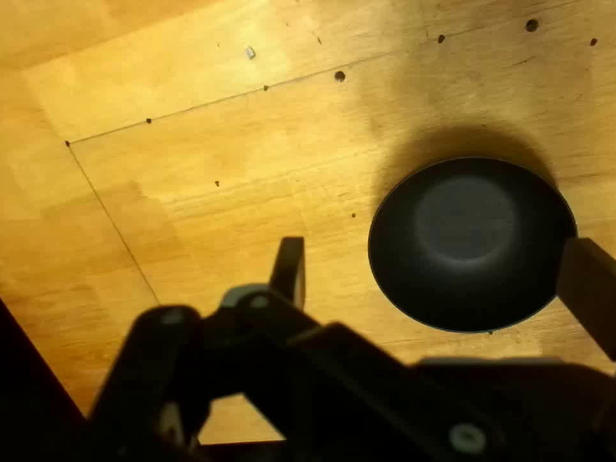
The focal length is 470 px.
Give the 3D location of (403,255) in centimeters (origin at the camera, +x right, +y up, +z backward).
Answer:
(9.2, -2.3, -44.5)

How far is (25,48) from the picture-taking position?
485mm

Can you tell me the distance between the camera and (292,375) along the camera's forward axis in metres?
0.095

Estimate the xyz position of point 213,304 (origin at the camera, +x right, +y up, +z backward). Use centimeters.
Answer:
(-10.9, -8.6, -56.5)

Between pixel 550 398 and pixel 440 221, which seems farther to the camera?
pixel 440 221

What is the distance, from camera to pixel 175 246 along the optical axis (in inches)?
21.40

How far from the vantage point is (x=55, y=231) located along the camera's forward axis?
57.6cm

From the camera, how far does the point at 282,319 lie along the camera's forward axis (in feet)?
0.354

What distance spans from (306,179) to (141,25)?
0.204 metres

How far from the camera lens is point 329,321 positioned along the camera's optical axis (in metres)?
0.533

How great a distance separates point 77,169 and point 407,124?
0.355 metres

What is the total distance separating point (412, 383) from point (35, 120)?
0.551 meters

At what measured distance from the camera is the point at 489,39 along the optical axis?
373 millimetres

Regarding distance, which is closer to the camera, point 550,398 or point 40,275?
point 550,398

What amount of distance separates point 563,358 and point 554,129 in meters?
0.247

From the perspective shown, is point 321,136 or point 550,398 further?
point 321,136

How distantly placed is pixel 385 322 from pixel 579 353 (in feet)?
0.669

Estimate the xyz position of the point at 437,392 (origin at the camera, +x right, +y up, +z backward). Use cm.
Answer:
(2.1, -2.6, -7.3)

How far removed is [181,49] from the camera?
0.445m

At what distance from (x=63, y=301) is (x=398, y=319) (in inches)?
16.56

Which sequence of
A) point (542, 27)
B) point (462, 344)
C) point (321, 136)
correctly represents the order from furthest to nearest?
point (462, 344), point (321, 136), point (542, 27)

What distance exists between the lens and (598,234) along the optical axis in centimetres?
41.3

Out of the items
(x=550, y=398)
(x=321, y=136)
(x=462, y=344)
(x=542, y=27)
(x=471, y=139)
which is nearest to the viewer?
(x=550, y=398)
